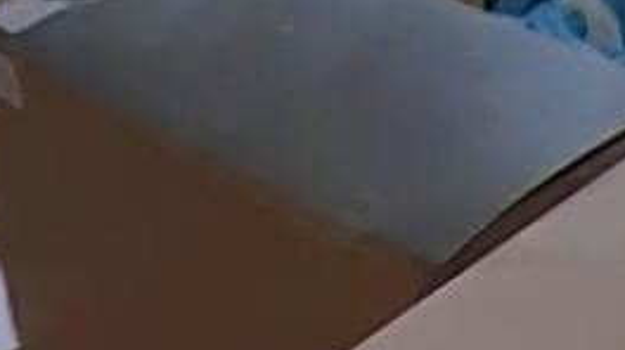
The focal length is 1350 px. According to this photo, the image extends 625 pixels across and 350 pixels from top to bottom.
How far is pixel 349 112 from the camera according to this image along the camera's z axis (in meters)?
1.581

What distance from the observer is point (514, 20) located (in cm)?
197.9

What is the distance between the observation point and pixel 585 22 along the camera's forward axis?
6.562ft

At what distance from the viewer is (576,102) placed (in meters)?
1.513

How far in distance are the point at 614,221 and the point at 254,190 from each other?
0.573m

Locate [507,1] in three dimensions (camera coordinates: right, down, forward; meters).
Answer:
(0.293, -0.262, 2.004)

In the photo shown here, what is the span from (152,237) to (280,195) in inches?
10.34

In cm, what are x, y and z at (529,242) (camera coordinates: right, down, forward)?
(17.5, 5.5, 108.3)

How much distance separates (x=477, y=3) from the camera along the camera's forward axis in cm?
201.3

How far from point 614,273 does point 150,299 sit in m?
0.906

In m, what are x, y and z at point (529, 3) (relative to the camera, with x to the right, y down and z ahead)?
(0.327, -0.260, 2.013)

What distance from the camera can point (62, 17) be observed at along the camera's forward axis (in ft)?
6.277

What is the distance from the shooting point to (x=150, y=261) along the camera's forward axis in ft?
5.758

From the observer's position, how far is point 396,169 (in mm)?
1543

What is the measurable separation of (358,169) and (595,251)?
0.559 meters

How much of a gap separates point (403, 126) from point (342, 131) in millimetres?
84

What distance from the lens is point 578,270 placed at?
3.379ft
